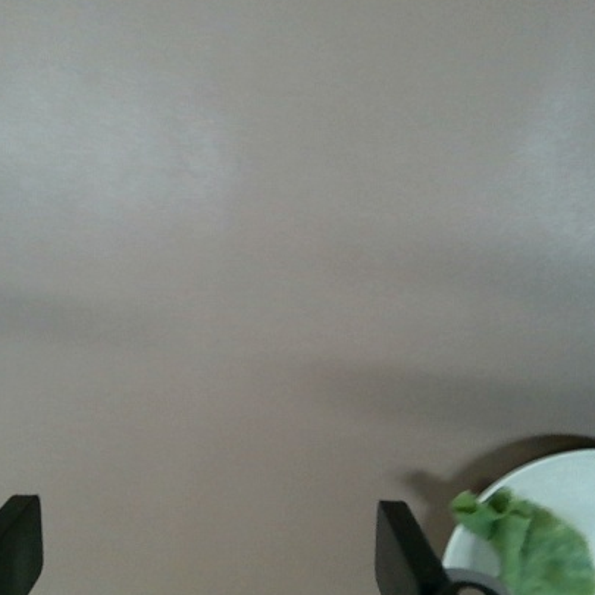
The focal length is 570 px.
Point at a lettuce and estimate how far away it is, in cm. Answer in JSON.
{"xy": [536, 551], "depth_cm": 40.0}
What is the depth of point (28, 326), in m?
0.421
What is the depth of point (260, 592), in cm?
44.4
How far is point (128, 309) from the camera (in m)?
0.410
